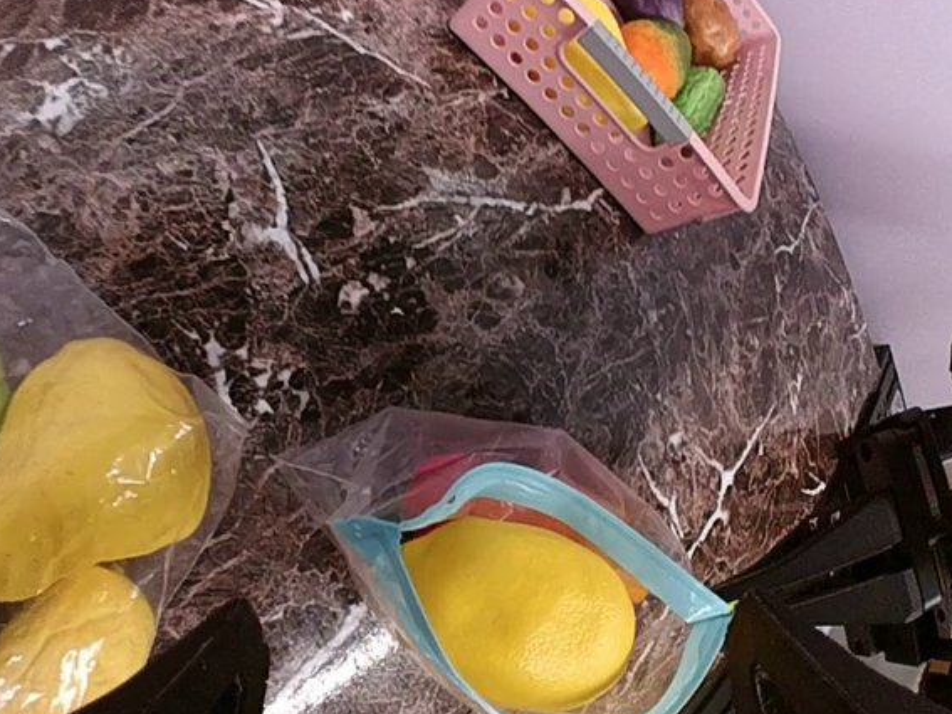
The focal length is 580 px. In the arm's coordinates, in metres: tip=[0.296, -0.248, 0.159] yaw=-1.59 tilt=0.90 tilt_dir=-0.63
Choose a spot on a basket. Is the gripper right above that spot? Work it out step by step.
Basket: at (521, 15)
Spot straight below the gripper: (283, 553)
Offset right in the picture ≈ 0.085 m
Offset up in the picture ≈ 0.267 m
Picture right, in the arm's axes = (cos(yaw), sin(yaw)) = (cos(-1.59), sin(-1.59)) = (-0.019, -1.000)
Picture up, in the arm's axes = (-sin(yaw), cos(yaw)) = (1.000, -0.019)
Move = offset right · picture right + offset up · picture up = 0.085 · (-0.019, -1.000) + 0.267 · (1.000, -0.019) = (0.265, -0.090) m
Target = tip + move = (0.296, -0.248) + (0.265, -0.090) = (0.561, -0.338) m
Length of the move = √(0.265² + (-0.090)²) = 0.280 m
Lined up (within 0.02 m)? 0.280 ≥ 0.02, so no
